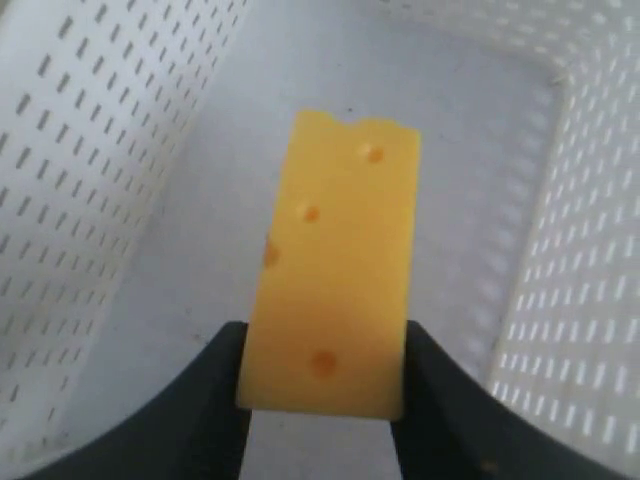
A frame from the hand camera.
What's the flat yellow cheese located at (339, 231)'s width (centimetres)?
It's about 3.1 cm across.
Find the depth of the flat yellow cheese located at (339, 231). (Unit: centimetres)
It's 10.8 cm away.
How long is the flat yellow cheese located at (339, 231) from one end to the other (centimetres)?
Somewhere around 6.6 cm.
